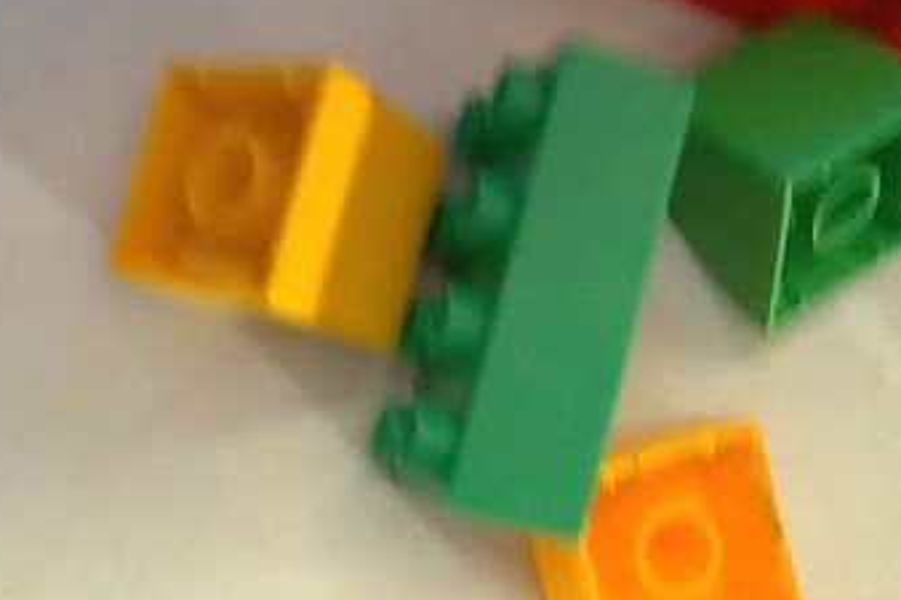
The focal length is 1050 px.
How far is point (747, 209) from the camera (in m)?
0.151
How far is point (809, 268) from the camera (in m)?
0.164
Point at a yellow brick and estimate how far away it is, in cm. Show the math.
Position in the image: (281, 196)
Edge pixels: (144, 147), (424, 225)
Apparent size = sqrt((424 - 144)^2 + (225 - 147)^2) = 291 px
Real size ≈ 4.1 cm
Distance from the camera = focal length * real size / apparent size = 1050 * 4.1 / 291 = 14.8 cm
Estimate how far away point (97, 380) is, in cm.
15.3
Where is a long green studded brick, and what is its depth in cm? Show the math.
Position in the image: (542, 249)
Edge pixels: (471, 510), (595, 46)
Apparent size = sqrt((595 - 471)^2 + (510 - 46)^2) = 480 px
Real size ≈ 6.2 cm
Distance from the camera = focal length * real size / apparent size = 1050 * 6.2 / 480 = 13.6 cm
